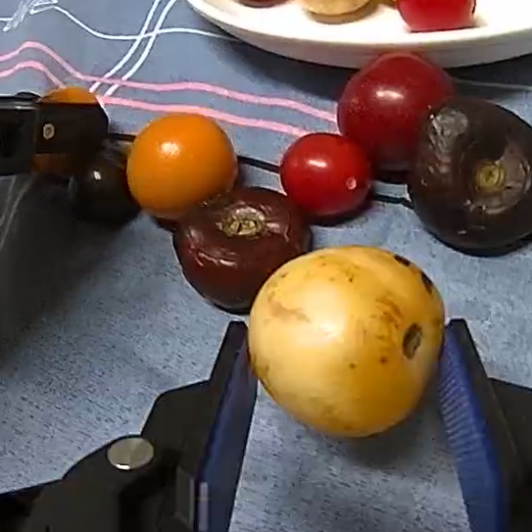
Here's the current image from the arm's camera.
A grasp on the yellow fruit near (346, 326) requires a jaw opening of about 4 centimetres.
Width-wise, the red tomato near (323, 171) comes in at 3 centimetres.
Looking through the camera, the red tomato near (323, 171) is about 19 centimetres away.
